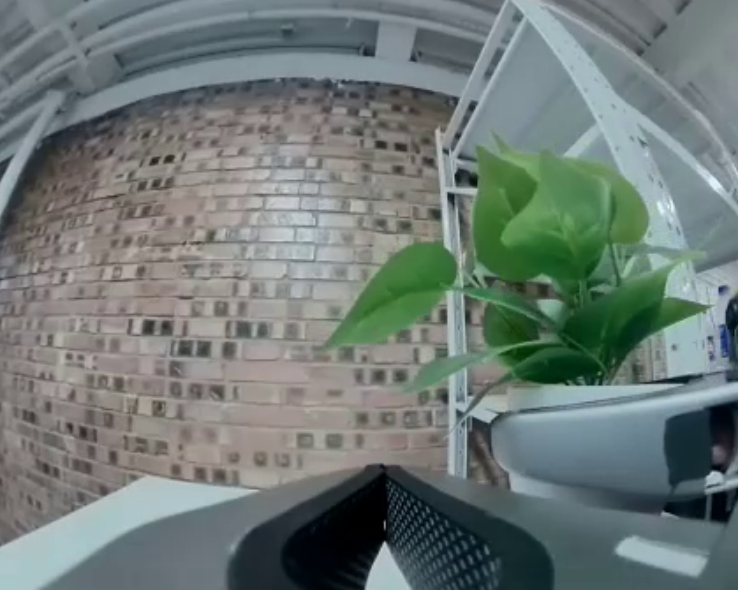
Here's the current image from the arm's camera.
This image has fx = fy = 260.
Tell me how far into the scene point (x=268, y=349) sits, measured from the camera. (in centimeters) 71.1
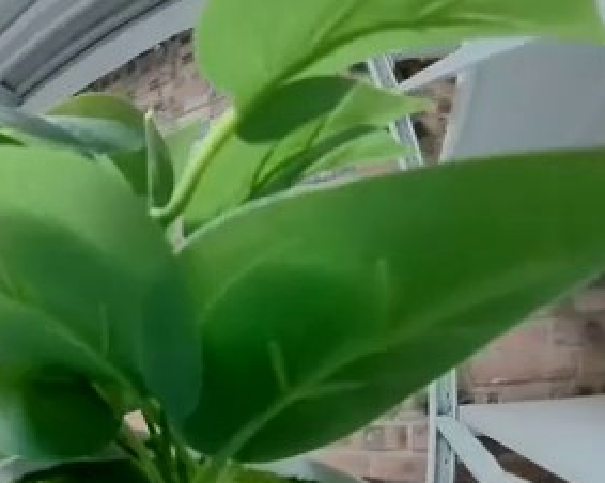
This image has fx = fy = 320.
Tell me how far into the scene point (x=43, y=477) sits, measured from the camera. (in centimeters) 5.2
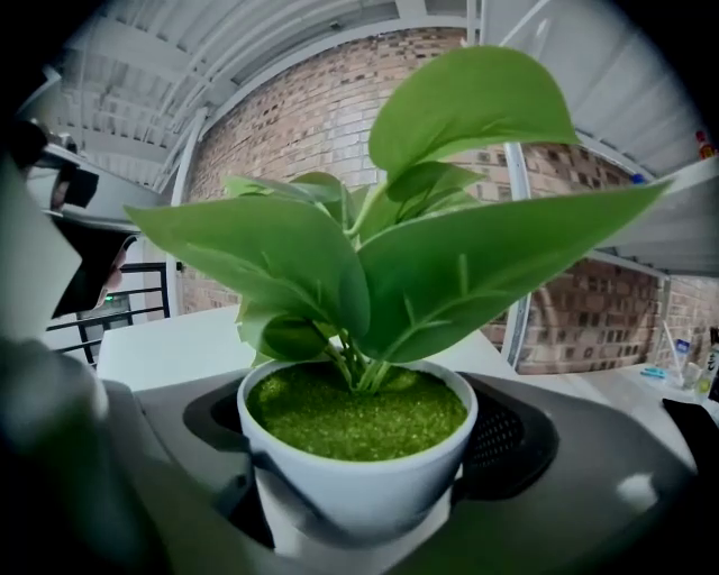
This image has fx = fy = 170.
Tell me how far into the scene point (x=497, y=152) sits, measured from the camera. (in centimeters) 35.9
